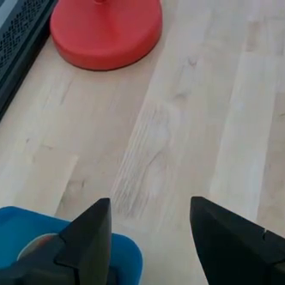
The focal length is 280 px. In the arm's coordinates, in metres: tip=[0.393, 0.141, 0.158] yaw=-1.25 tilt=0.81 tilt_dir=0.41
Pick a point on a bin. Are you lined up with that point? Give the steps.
Bin: at (9, 245)
Where the gripper would land, going straight down: (151, 256)
Gap right in the image ≈ -0.117 m
Gap up in the image ≈ 0.005 m
Image right, in the arm's axes = (cos(yaw), sin(yaw)) = (cos(-1.25), sin(-1.25)) = (0.315, -0.949)
Image up, in the arm's axes = (-sin(yaw), cos(yaw)) = (0.949, 0.315)
Move = gap right × image right + gap up × image up = -0.117 × (0.315, -0.949) + 0.005 × (0.949, 0.315) = (-0.032, 0.113) m
Target = tip + move = (0.393, 0.141) + (-0.032, 0.113) = (0.361, 0.254) m
Length of the move = √((-0.032)² + 0.113²) = 0.117 m
Lined up (within 0.02 m)? 0.117 ≥ 0.02, so no
